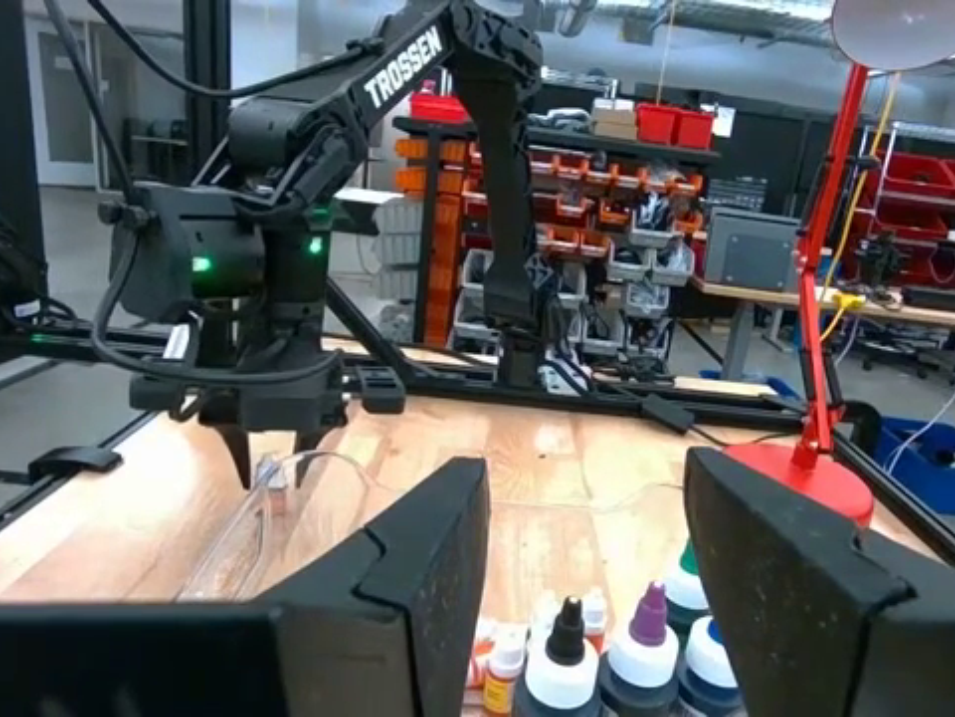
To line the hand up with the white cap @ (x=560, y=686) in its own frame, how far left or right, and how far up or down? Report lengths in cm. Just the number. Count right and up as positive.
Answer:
(0.2, -14.7)
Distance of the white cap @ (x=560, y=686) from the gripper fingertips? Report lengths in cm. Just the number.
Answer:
17.3
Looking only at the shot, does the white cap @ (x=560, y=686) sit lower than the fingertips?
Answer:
yes
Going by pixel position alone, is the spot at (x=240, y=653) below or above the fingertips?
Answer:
below
